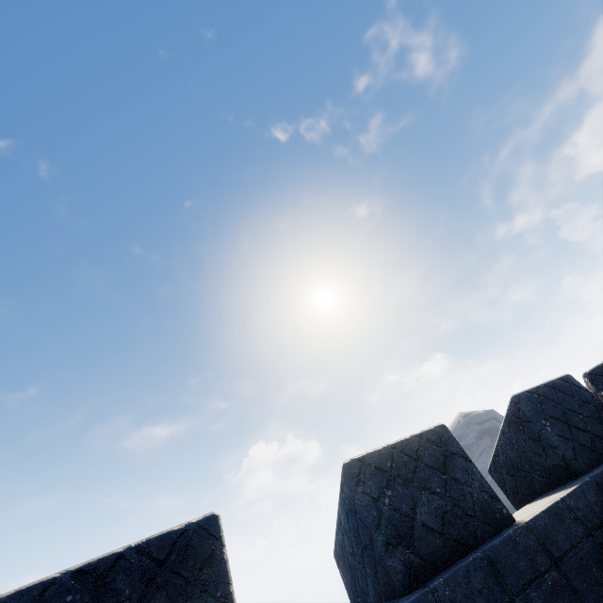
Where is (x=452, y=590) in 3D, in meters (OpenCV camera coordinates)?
(1.03, 1.97, 2.06)

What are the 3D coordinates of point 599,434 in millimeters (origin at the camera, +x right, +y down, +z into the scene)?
(3628, 1622, 3668)

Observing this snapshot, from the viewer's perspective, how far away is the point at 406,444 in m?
3.08

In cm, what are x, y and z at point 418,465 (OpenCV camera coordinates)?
(114, 160, 294)

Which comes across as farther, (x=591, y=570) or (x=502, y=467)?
(x=502, y=467)

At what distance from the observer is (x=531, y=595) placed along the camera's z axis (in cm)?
212

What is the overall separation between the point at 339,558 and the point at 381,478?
3.72 feet

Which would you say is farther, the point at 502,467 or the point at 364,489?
the point at 502,467

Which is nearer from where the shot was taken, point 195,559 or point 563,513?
point 195,559

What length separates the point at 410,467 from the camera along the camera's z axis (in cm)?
291

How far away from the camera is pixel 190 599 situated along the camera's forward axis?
77.3 inches

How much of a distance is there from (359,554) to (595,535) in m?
1.97

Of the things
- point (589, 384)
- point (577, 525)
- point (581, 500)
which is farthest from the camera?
point (589, 384)

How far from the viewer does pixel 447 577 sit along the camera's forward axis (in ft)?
6.93

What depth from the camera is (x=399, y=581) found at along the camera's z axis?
7.44ft

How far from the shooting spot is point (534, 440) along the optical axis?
368 centimetres

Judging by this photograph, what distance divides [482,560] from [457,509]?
498mm

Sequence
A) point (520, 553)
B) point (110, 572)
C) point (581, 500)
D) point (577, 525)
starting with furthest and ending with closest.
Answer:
1. point (581, 500)
2. point (577, 525)
3. point (520, 553)
4. point (110, 572)

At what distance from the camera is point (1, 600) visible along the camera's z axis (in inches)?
71.2

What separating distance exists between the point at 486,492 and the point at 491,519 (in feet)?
0.75

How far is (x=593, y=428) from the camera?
3.72m

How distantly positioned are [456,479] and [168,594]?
256 cm

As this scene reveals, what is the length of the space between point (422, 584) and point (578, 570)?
1.20 meters
